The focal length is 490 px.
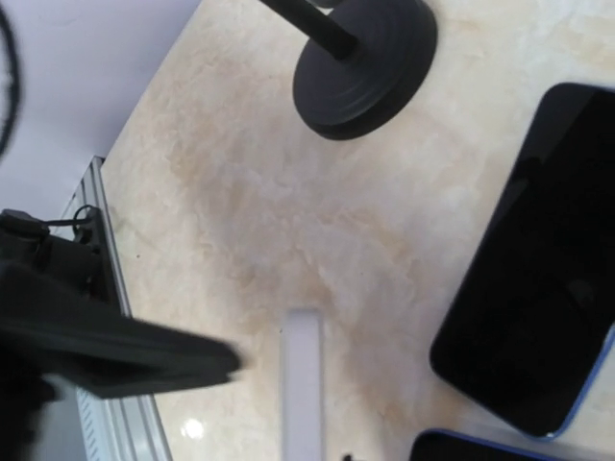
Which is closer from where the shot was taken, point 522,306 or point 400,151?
point 522,306

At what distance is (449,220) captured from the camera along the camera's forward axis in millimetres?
240

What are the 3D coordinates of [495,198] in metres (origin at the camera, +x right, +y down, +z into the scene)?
(0.092, -0.016, 0.225)

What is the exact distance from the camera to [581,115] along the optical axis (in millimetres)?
194

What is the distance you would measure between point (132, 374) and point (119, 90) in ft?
1.90

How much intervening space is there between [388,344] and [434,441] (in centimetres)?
5.6

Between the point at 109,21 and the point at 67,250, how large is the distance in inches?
11.84

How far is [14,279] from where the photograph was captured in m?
0.13

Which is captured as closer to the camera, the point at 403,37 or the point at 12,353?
the point at 12,353

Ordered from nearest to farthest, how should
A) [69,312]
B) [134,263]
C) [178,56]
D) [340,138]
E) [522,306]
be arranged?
[69,312]
[522,306]
[340,138]
[134,263]
[178,56]

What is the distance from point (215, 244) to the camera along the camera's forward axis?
0.38m

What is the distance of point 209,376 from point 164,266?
306mm

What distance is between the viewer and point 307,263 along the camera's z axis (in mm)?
304

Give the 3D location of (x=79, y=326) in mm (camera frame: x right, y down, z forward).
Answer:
(-62, 26, 127)

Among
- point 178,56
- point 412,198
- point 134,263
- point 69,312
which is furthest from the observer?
point 178,56

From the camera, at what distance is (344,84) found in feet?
0.99

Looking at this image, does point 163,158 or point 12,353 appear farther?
point 163,158

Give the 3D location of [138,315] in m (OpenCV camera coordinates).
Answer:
(-0.154, 0.080, 0.445)

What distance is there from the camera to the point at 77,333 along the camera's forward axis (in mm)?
127

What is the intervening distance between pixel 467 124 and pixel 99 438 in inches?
16.66

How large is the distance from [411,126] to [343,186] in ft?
0.18

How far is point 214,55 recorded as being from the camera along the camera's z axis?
1.621 ft

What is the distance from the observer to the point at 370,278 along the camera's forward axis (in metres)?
0.27
